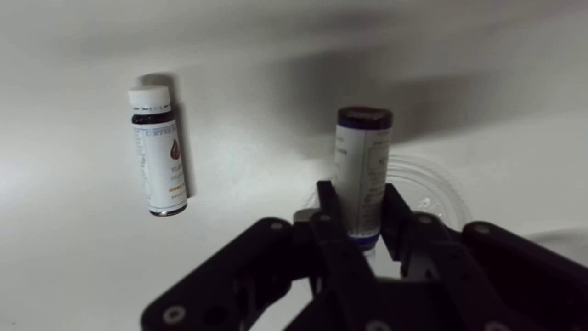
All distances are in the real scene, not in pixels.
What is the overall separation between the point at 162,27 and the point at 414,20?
14.1 centimetres

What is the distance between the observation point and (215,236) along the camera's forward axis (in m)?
0.238

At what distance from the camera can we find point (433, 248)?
102 millimetres

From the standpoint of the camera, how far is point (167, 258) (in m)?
0.245

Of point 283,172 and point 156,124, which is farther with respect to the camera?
point 283,172

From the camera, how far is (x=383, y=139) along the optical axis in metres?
0.145

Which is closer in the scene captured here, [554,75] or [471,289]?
[471,289]

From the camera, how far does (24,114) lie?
0.678 feet

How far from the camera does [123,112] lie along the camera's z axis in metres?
0.206

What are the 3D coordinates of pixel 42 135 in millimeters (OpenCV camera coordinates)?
(-159, -20, 211)

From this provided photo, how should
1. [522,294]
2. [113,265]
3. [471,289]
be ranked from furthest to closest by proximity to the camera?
1. [113,265]
2. [522,294]
3. [471,289]

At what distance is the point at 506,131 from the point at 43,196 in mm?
304

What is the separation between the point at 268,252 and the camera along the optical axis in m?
0.109

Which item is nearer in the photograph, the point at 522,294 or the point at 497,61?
the point at 522,294

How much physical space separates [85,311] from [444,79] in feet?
1.004

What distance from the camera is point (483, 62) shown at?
19.5 cm

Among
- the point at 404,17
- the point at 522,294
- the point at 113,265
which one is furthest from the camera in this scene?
the point at 113,265

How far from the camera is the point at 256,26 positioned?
0.189 m

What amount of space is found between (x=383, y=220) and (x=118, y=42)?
175mm

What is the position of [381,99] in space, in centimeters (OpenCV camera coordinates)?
(5.2, -4.1, 20.3)

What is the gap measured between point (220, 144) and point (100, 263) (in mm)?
131

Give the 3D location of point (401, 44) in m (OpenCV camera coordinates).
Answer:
(0.060, -0.070, 0.192)

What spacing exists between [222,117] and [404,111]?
0.111 m
